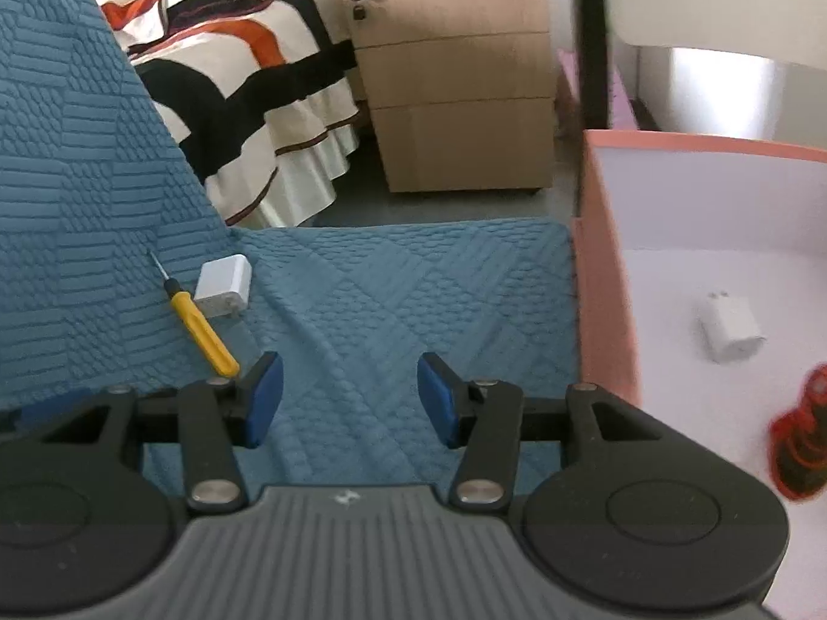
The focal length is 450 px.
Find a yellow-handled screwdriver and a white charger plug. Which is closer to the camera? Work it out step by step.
Yellow-handled screwdriver: at (225, 365), depth ≈ 36.0 cm
White charger plug: at (222, 291), depth ≈ 40.9 cm
Comparison: 36.0 < 40.9
Answer: yellow-handled screwdriver
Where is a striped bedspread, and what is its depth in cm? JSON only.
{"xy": [239, 48], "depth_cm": 64.3}
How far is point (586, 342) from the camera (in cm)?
28.4
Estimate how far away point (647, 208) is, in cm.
31.4
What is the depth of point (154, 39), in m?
0.82
